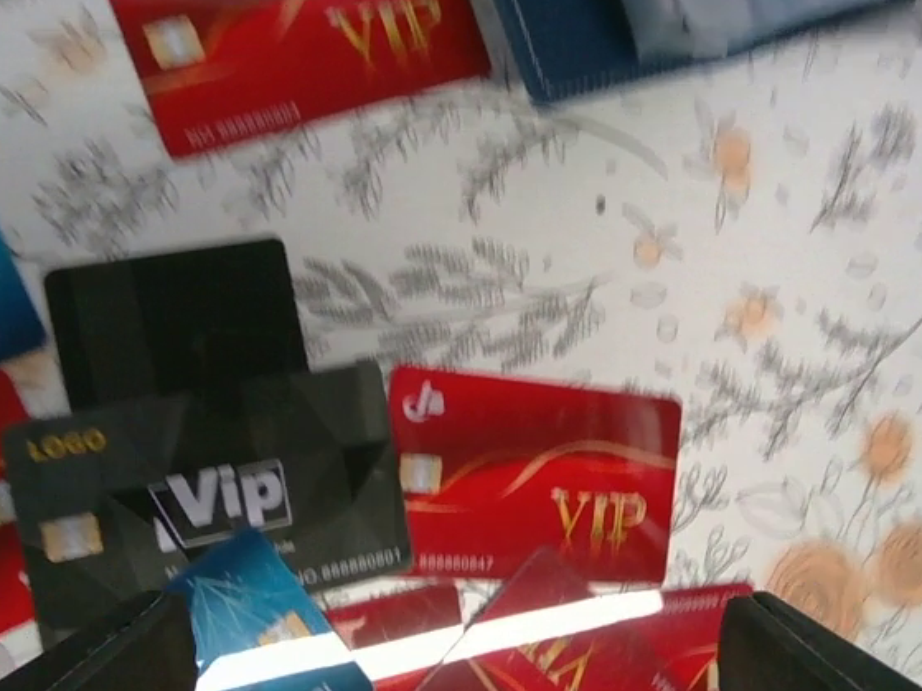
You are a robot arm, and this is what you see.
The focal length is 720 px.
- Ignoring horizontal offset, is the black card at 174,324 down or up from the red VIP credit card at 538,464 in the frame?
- Up.
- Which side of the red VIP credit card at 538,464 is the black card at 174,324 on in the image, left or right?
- Left.
